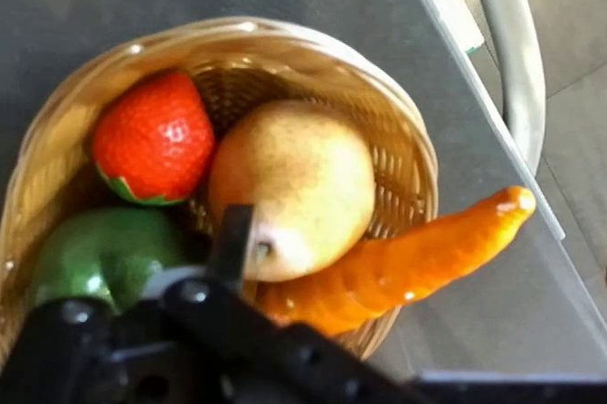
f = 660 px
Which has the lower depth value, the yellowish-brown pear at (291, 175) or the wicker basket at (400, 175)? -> The yellowish-brown pear, I think.
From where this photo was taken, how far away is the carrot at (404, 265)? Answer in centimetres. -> Somewhere near 22.2 cm.
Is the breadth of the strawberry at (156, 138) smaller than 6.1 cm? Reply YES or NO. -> YES
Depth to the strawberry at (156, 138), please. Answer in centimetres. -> I'd say 22.0 cm.
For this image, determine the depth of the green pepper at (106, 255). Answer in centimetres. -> Somewhere near 21.8 cm.
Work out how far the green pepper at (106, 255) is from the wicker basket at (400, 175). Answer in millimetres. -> Roughly 110 mm.
